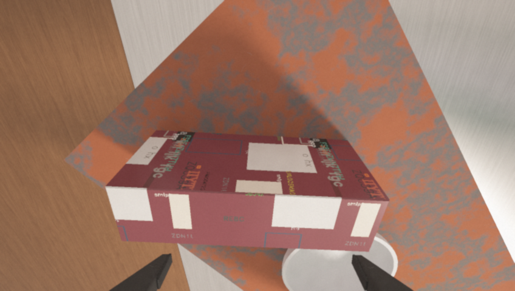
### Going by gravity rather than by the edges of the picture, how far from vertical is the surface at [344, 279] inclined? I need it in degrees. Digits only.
49

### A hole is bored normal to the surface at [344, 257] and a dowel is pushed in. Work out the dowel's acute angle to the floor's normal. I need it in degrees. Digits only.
0

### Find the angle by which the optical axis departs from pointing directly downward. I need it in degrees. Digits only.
28

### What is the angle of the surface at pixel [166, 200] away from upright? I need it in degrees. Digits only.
90

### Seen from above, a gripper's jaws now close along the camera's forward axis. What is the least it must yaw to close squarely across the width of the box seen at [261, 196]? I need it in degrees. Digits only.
3

